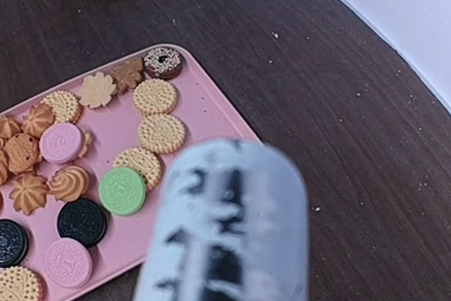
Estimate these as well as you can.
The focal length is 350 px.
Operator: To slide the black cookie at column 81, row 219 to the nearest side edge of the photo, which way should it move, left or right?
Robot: Left
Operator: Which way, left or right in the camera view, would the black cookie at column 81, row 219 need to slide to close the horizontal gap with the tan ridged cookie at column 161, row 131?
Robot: Right
